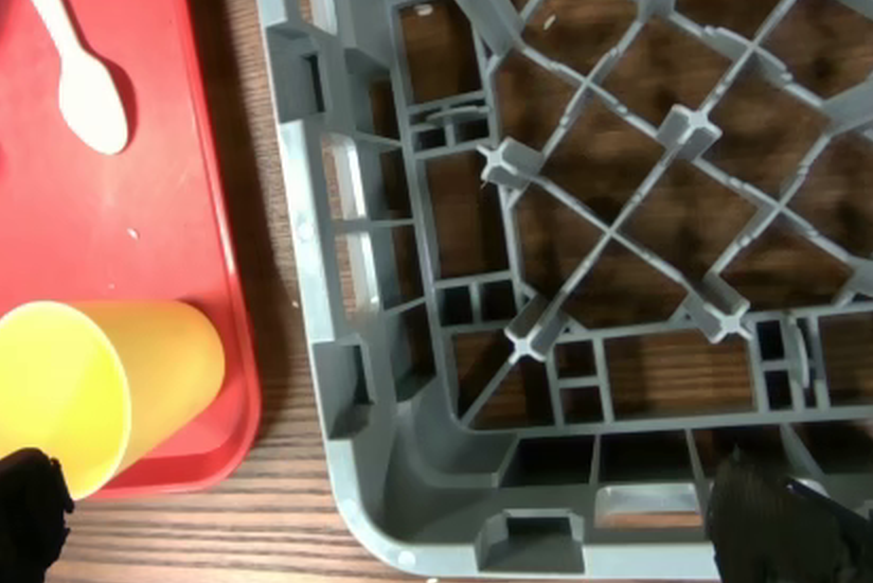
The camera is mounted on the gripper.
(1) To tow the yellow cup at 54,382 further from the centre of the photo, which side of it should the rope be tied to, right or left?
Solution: left
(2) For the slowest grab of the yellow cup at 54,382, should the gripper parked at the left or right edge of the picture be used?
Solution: right
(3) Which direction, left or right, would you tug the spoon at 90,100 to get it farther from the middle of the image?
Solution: left
